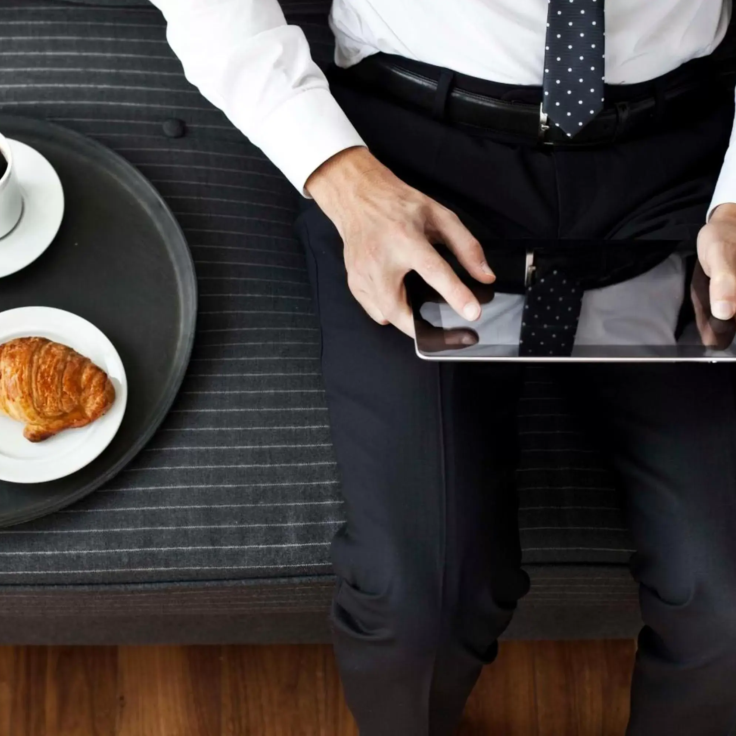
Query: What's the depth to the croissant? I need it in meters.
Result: about 1.054 m
